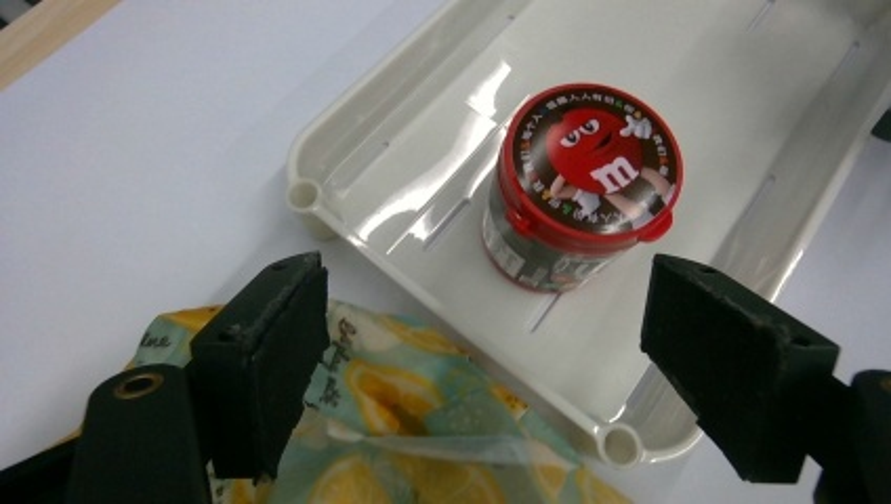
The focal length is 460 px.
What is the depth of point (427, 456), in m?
0.135
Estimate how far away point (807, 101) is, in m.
0.266
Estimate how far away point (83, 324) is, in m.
0.221
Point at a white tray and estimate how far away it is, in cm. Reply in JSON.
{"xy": [761, 76], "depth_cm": 27.1}
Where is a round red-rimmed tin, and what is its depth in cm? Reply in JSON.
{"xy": [589, 173], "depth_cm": 15.9}
